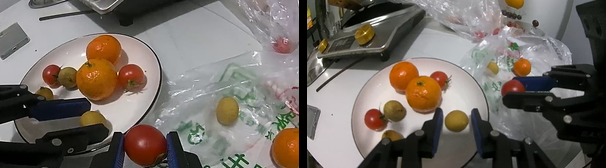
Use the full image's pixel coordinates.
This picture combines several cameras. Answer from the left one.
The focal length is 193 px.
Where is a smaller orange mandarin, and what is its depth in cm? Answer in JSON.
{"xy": [291, 147], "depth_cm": 12.1}
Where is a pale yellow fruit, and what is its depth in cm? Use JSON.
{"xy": [226, 110], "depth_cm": 16.9}
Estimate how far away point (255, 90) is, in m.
0.184
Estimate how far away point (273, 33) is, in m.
0.235
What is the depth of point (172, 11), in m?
0.354
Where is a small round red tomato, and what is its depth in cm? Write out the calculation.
Position in the image: (145, 144)
Opposite edges: (130, 160), (160, 131)
Span in the image = sqrt((160 - 130)^2 + (160 - 131)^2) = 42 px
Actual span ≈ 2.6 cm
Distance = focal length * actual span / span in the image = 193 * 2.6 / 42 = 11.9 cm
